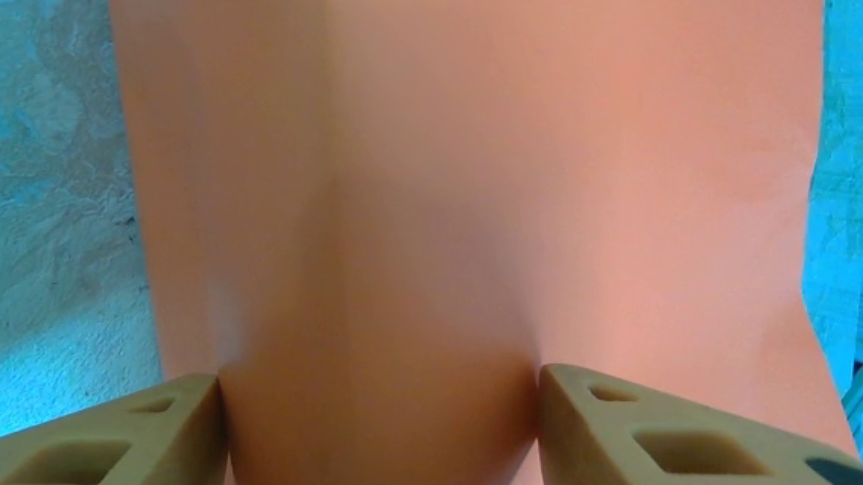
Can you confirm the jaws are lined up with the paper located at (392, 198) to within 5 cm?
Answer:
yep
Work out how far the paper located at (392, 198) is from the camera's viewpoint.
Answer:
8.3 cm
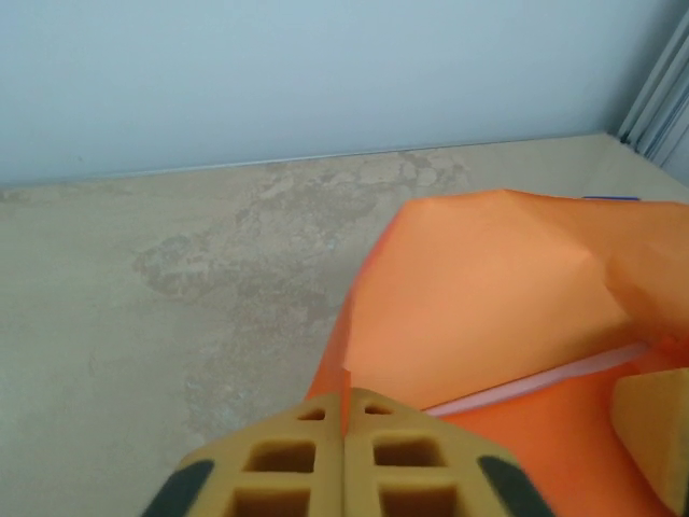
Can you confirm the jaws are lined up with the paper located at (484, 291) to within 2 cm?
Answer:
nope
Work out how far the paper located at (484, 291) is from the camera's viewpoint.
Answer:
12.9 cm
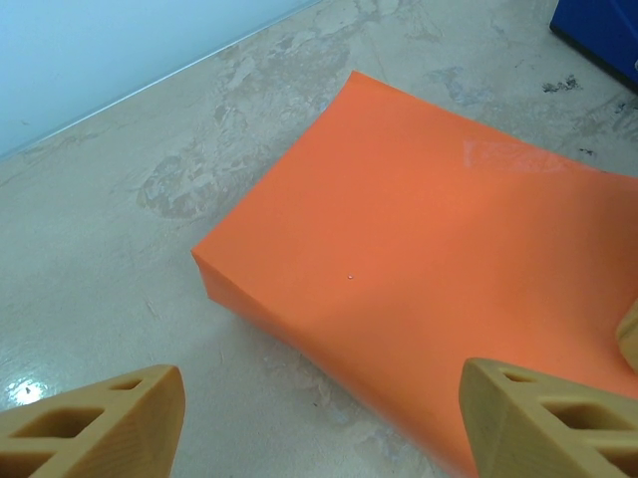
Work out how far the paper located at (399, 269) is from the camera's viewpoint.
Answer:
17.4 cm
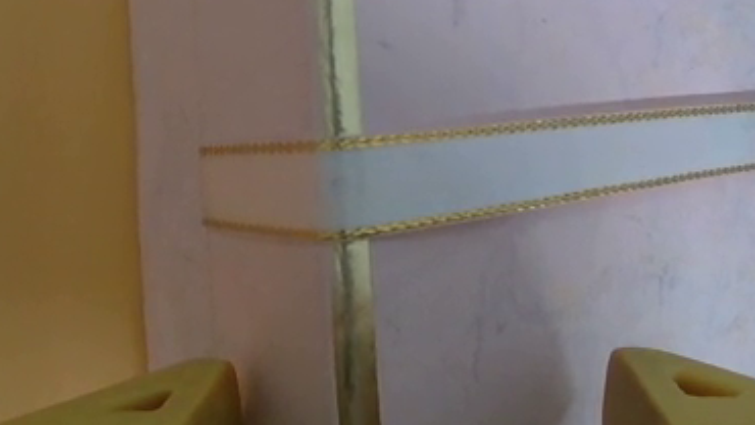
Work out how far the box located at (623, 1) is from the camera's viewpoint.
Answer:
10.3 cm
